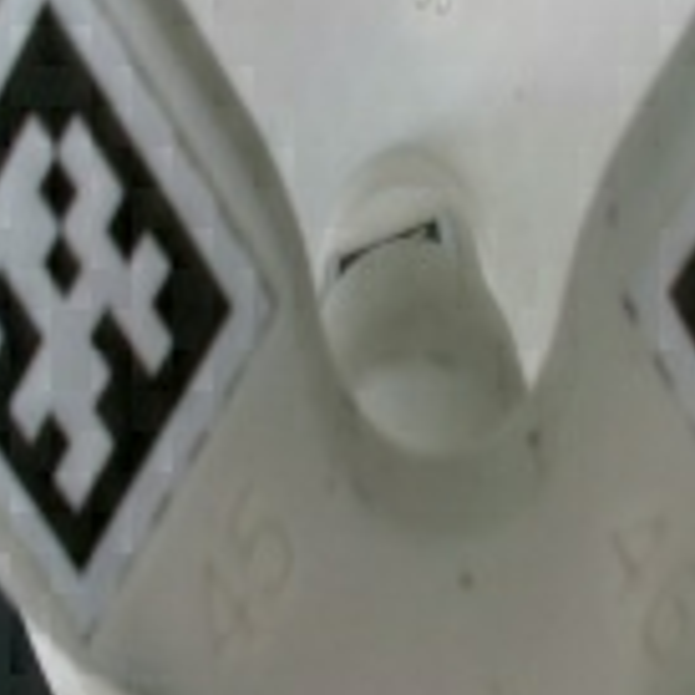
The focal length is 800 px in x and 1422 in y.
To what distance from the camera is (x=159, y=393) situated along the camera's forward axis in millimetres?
65

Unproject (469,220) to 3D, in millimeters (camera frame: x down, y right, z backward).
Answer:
(-17, 30, -194)

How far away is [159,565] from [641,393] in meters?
0.041

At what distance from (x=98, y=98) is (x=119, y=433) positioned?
15 millimetres

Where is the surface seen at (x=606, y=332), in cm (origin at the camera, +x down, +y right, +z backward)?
(-0.1, 2.1, -6.3)

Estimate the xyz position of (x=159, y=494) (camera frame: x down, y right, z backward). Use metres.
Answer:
(0.007, -0.015, -0.067)

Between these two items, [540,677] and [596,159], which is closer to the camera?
[540,677]

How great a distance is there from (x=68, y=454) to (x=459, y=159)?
13.9 centimetres

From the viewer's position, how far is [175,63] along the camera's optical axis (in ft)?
0.200

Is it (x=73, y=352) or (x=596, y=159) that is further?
(x=596, y=159)

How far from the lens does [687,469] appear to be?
0.065m

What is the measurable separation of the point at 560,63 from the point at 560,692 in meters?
0.133

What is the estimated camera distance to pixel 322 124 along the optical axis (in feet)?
0.632

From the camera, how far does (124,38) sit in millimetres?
59

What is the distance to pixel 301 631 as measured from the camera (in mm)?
70

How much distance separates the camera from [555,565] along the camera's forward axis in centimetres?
6.8

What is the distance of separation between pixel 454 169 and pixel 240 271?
0.136 meters

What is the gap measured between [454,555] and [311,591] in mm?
12

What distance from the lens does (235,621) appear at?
0.070 meters

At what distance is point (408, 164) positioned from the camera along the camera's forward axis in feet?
0.628
